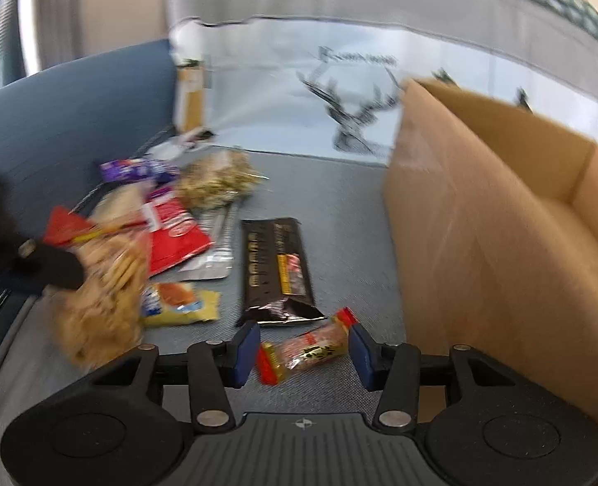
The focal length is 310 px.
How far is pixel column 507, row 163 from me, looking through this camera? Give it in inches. 11.6
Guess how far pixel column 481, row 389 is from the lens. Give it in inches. 2.3
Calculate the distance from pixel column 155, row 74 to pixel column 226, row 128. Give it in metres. 0.162
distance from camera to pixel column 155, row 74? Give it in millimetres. 349
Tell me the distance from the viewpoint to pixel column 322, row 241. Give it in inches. 10.6
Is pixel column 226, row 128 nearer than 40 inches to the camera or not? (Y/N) Y
